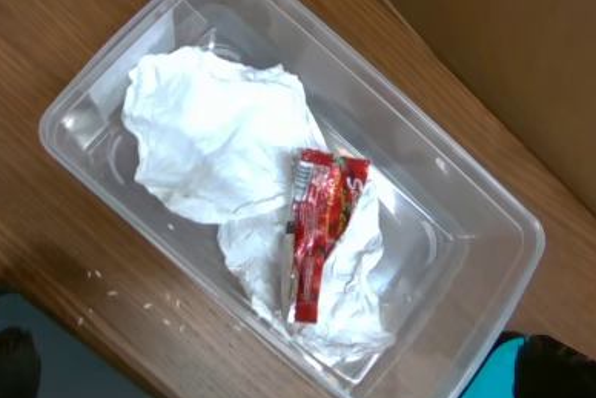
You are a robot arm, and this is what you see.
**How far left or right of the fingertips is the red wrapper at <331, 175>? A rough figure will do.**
4 centimetres to the right

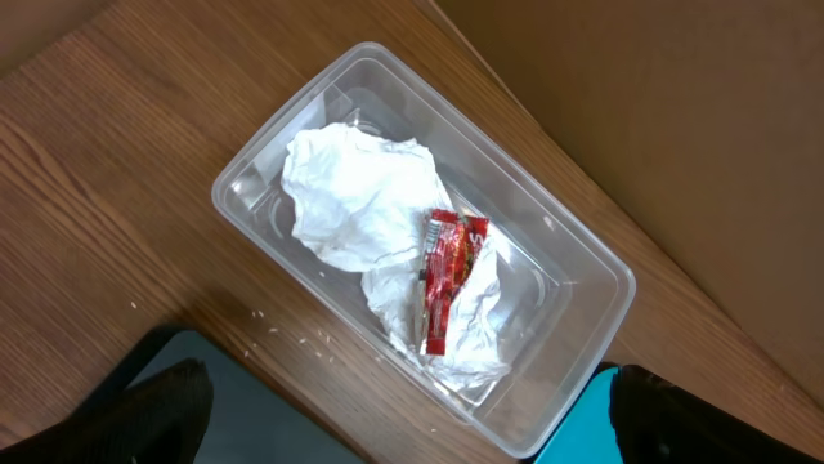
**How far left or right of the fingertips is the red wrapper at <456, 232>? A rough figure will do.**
4 centimetres to the right

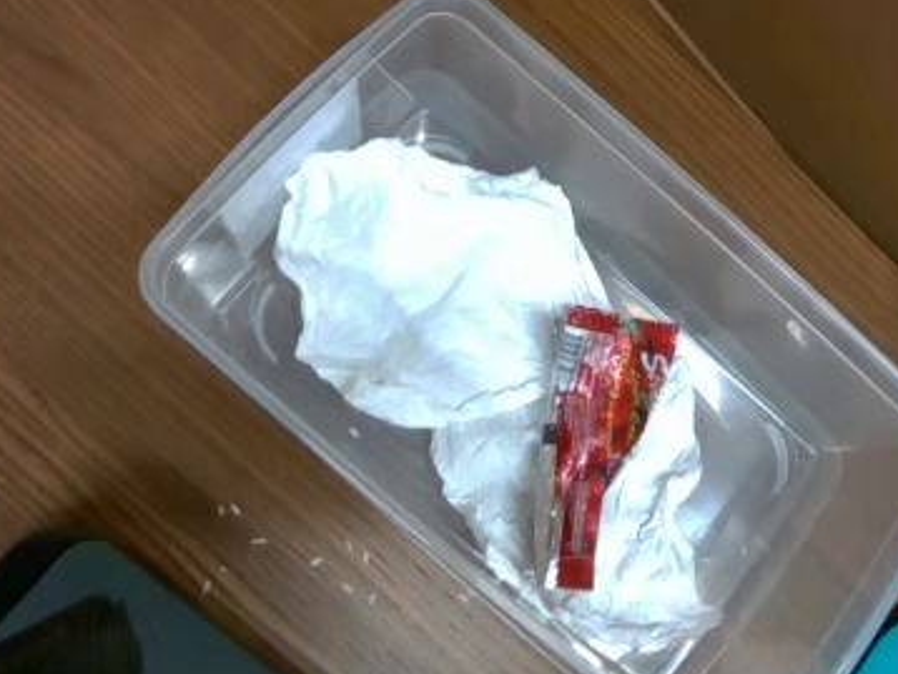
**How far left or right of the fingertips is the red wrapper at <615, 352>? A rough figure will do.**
4 centimetres to the right

